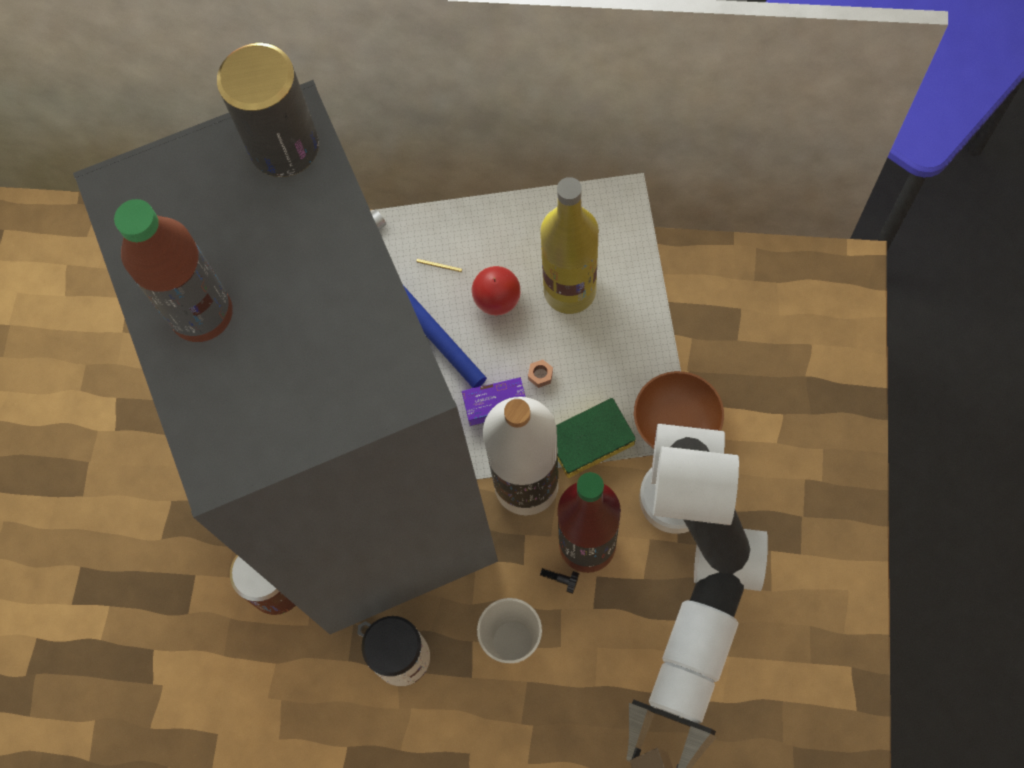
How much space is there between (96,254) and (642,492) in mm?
880

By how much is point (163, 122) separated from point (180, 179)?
897 millimetres

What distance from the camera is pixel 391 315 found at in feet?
3.687

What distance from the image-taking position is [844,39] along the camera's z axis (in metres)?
1.651

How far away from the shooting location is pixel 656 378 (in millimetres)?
1738

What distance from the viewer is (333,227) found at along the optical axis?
3.794ft

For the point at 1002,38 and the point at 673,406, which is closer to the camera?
the point at 673,406

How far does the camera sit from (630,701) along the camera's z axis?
64.00 inches

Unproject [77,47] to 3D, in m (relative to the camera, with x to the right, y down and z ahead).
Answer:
(-0.629, -0.487, 1.834)

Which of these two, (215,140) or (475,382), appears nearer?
(215,140)

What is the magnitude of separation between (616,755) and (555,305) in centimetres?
61.7

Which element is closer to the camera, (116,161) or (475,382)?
(116,161)

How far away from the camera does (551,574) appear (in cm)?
166.8

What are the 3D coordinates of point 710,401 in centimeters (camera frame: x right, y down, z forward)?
(27.2, 2.4, 174.0)

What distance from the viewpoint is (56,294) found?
6.102 feet

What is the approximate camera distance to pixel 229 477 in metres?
1.079

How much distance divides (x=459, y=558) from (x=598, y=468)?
0.840 feet
